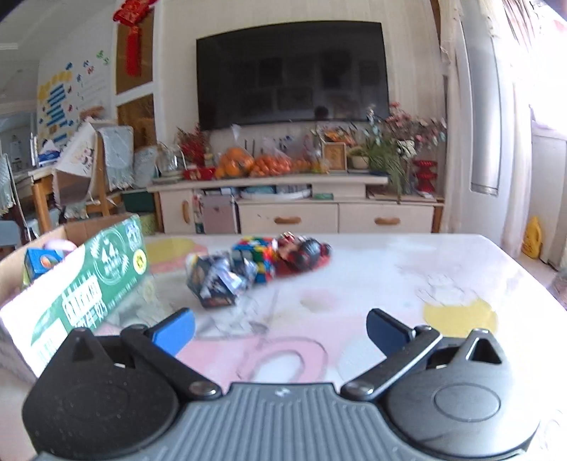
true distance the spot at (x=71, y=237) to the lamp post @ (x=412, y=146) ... Not found.
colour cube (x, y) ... (x=253, y=257)
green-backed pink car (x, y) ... No green-backed pink car in view.
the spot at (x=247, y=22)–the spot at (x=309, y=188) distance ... 118.3 cm.
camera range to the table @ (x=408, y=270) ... 36.9 cm.
